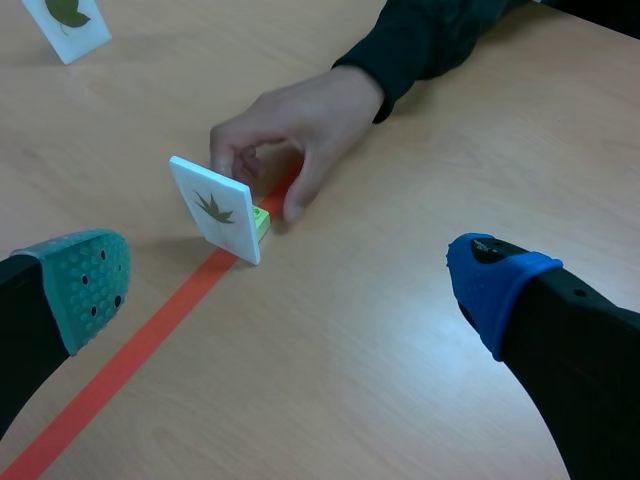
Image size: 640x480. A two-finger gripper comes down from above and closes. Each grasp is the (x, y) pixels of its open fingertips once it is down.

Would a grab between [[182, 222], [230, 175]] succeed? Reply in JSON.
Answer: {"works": true}

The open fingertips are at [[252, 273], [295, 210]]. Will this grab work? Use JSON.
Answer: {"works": false, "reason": "misses"}

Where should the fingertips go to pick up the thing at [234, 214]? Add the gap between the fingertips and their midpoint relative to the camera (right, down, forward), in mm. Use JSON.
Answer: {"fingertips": [[173, 184], [261, 225]], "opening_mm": 73, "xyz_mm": [-75, -23, 266]}

